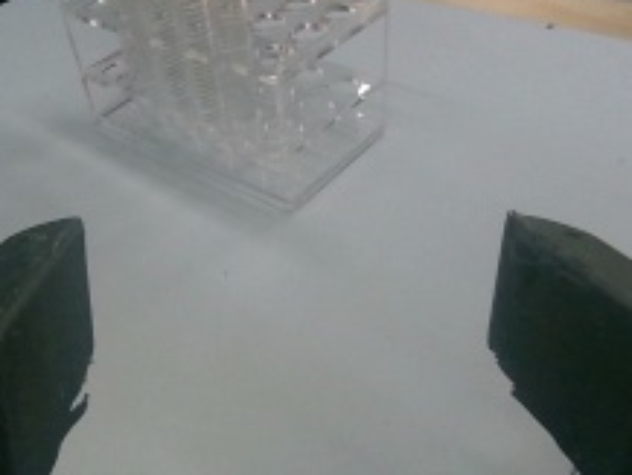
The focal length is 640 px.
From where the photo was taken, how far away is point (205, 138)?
12.78 inches

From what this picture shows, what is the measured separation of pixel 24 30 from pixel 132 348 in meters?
0.35

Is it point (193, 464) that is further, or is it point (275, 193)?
point (275, 193)

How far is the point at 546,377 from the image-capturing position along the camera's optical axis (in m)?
0.09

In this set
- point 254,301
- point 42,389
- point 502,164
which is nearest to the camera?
point 42,389

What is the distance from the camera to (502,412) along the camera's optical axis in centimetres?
22.4

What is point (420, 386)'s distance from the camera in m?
0.23

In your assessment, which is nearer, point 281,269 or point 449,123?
point 281,269

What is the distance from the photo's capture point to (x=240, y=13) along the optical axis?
0.881ft

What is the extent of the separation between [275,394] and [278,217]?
0.328ft

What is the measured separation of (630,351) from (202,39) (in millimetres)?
247

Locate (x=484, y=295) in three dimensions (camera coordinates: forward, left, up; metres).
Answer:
(0.263, -0.067, -0.024)

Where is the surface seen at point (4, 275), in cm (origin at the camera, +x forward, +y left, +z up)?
(7.8, 4.1, -0.5)

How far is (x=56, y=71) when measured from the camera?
1.396ft

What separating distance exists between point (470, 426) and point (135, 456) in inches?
4.55

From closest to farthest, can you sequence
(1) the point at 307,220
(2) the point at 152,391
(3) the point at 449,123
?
(2) the point at 152,391
(1) the point at 307,220
(3) the point at 449,123

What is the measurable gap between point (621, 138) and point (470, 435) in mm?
196

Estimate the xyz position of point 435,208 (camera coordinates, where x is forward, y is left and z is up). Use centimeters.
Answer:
(30.4, -5.5, 1.3)

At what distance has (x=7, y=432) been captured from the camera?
0.07 meters

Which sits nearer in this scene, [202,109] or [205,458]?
[205,458]

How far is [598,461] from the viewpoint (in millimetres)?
83

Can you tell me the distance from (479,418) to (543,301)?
141 mm

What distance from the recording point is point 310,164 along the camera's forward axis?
1.071ft
